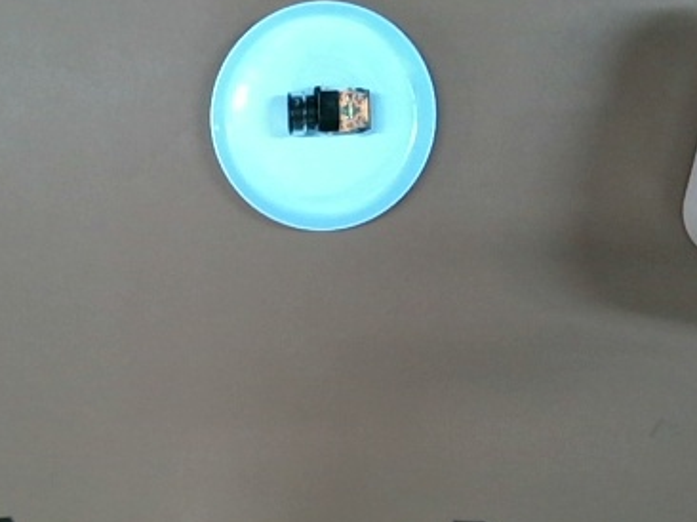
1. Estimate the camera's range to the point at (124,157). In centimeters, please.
62.3 centimetres
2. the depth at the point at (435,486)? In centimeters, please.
68.9 centimetres
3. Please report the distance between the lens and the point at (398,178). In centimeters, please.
63.2 centimetres
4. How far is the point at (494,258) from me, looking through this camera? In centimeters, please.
66.0 centimetres
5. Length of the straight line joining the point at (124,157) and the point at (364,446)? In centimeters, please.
33.7 centimetres
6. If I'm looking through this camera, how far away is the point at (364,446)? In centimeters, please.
67.9 centimetres
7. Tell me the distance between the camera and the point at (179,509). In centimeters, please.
67.6 centimetres
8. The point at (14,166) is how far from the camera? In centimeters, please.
61.7 centimetres
